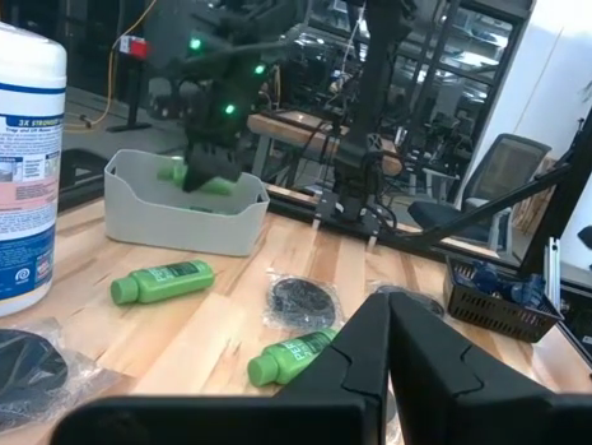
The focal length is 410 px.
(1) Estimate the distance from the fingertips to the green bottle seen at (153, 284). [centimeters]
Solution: 35
